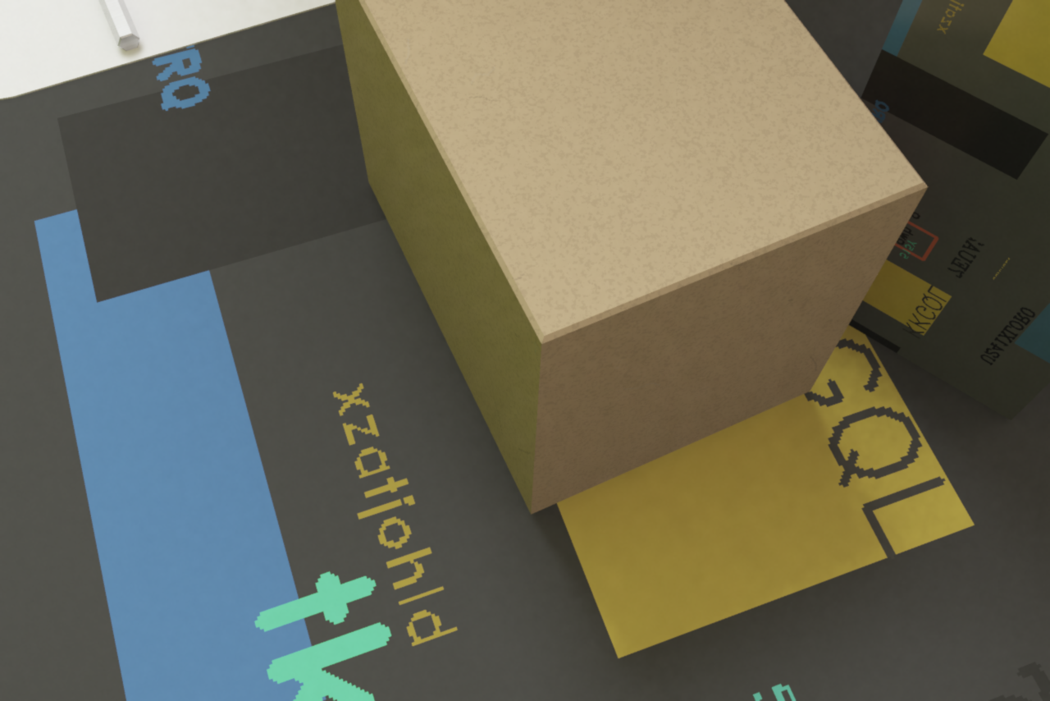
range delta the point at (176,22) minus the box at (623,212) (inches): 5.1
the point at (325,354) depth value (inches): 10.4
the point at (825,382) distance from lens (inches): 10.4
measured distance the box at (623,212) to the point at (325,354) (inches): 4.2
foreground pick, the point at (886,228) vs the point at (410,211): point at (886,228)
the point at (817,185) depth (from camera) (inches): 7.4
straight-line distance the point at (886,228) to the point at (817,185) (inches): 0.7
